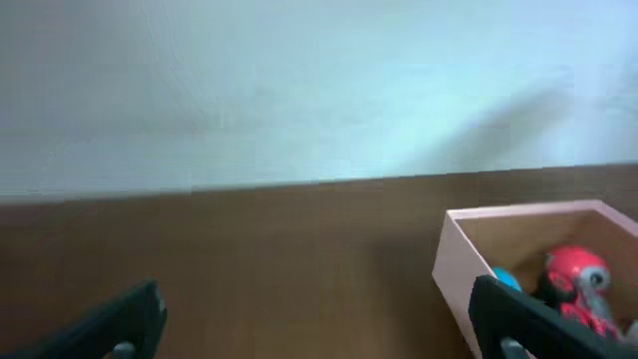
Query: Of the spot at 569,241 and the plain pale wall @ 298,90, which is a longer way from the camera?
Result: The plain pale wall @ 298,90
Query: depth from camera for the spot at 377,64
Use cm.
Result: 54.4cm
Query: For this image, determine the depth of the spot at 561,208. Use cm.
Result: 37.4cm
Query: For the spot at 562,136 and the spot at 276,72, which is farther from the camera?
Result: The spot at 562,136
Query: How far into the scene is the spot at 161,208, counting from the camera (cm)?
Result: 55.4cm
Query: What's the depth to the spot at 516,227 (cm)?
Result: 37.9cm
